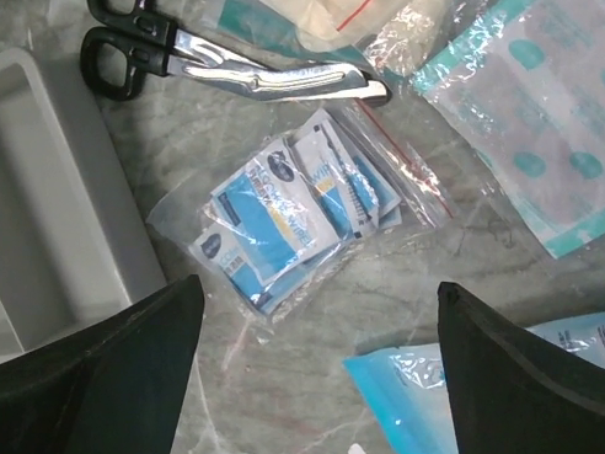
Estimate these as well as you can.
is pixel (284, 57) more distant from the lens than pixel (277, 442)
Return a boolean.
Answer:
False
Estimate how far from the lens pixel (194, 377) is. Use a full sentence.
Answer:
Pixel (194, 377) lies at roughly 0.299 metres from the camera.
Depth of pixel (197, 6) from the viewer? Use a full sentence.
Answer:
Along the camera's viewing axis, pixel (197, 6) is 0.229 metres out.
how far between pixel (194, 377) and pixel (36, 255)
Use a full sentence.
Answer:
As the crow flies, pixel (194, 377) to pixel (36, 255) is 0.111 metres.
